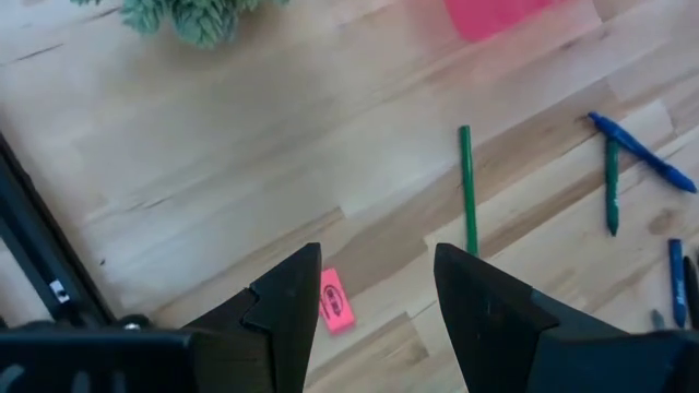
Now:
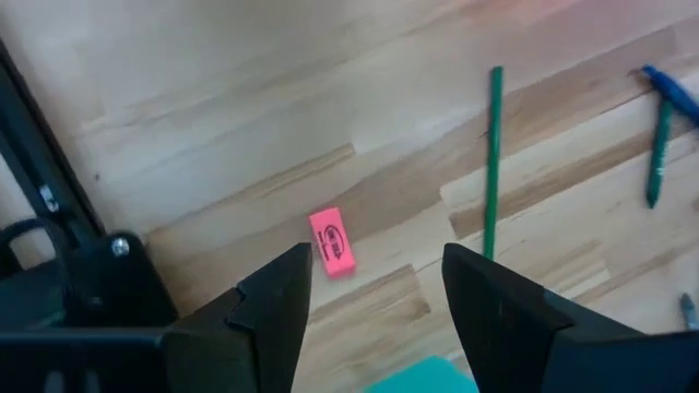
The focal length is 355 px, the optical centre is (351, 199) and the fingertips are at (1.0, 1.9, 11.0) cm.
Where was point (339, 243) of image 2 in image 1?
[337, 301]
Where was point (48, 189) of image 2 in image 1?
[58, 282]
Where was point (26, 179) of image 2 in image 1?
[36, 274]
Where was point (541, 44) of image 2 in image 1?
[498, 102]
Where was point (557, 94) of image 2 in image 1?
[518, 143]
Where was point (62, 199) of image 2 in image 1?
[72, 289]
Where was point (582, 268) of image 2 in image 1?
[562, 296]
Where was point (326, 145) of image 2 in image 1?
[315, 210]
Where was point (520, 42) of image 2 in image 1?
[480, 101]
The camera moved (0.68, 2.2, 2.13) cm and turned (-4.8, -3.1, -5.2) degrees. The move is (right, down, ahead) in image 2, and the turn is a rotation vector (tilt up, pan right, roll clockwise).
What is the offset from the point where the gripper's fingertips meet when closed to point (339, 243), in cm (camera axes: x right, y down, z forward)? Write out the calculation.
Match in image 1: (337, 301)
Lens distortion: small
Corrected for the turn = (337, 301) rotated by (4.8, 3.1, 5.2) degrees = (349, 269)
Disparity in y = 269 - 243 = 26 px
Pixels from centre = 269 - 199 = 70 px
Depth = (focal length × move down - pixels from centre × move ahead) / disparity = (355 × 2.2 - 70 × 2.13) / 26 = (781 - 149.1) / 26 = 631.9 / 26 = 24.3 cm
Right of the camera = (x - centre x) × depth / focal length = (339 - 351) × 24.3 / 355 = -0.8 cm
Down from the camera = (y - centre y) × depth / focal length = (243 - 199) × 24.3 / 355 = 3.0 cm
Offset = (right, down, depth) - fingertips = (-0.8, 3.0, 24.3) - (1.0, 1.9, 11.0) = (-1.8, 1.1, 13.3) cm
If I closed now, would that point be between the fingertips? no
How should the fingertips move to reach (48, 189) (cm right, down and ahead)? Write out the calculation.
Match in image 1: (58, 282)
Lens distortion: small
Corrected for the turn = (58, 282) rotated by (4.8, 3.1, 5.2) degrees = (88, 224)
Disparity in x = 88 - 48 = 40 px
Pixels from centre = 88 - 351 = -263 px
Depth = (focal length × move right - pixels from centre × move ahead) / disparity = (355 × 0.68 - (-263) × 2.13) / 40 = (241.4 - (-560.19)) / 40 = 801.59 / 40 = 20.0 cm
Right of the camera ≈ -17.3 cm
Down from the camera ≈ -0.6 cm
Offset = (right, down, depth) - fingertips = (-17.3, -0.6, 20.0) - (1.0, 1.9, 11.0) = (-18.3, -2.5, 9.0) cm
If I closed now, would that point be between the fingertips? no
